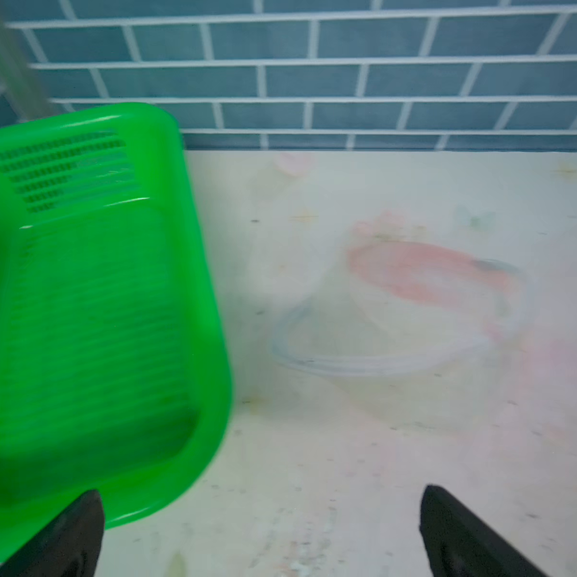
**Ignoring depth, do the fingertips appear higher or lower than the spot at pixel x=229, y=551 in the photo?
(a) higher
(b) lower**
a

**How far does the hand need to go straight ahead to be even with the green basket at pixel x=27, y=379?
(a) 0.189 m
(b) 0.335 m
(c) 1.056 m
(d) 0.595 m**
a

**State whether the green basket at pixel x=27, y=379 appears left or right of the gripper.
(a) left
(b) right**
a

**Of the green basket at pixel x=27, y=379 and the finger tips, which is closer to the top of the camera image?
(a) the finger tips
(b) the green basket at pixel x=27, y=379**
b

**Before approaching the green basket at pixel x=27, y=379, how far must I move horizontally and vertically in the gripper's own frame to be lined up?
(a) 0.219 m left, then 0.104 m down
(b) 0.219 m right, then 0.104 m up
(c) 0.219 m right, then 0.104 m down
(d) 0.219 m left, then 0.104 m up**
a

